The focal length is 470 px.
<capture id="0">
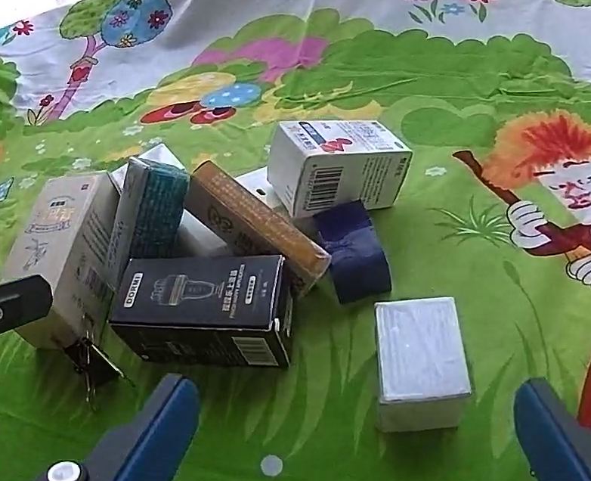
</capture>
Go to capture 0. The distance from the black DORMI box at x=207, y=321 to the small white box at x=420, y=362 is 9.1 centimeters.
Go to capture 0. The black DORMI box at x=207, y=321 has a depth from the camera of 19.6 centimeters.
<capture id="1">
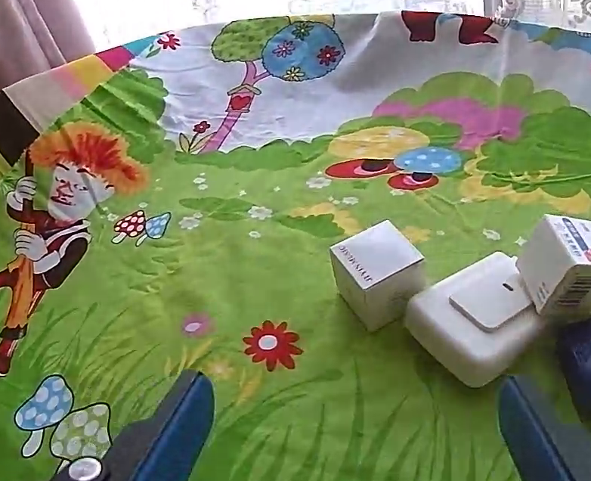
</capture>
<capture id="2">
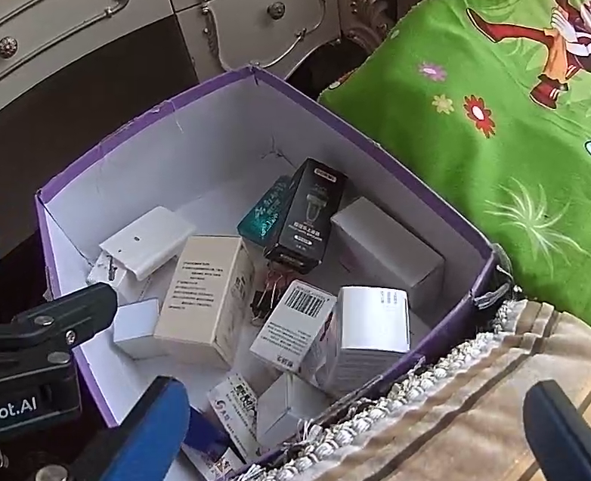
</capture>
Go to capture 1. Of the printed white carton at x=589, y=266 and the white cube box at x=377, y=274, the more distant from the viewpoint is the white cube box.
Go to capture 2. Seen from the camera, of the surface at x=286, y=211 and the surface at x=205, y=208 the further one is the surface at x=205, y=208.
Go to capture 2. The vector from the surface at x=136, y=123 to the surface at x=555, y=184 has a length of 35.5 centimeters.
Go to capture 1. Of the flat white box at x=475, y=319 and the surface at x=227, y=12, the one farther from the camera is the surface at x=227, y=12.
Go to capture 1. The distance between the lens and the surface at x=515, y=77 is 39.3 centimeters.
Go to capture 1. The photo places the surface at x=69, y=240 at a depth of 40.9 centimeters.
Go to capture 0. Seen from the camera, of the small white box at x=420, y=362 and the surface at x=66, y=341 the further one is the surface at x=66, y=341.
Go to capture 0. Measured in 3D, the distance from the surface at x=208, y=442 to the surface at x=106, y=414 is 6.2 centimeters.
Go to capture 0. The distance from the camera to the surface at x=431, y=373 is 16.3 centimeters.
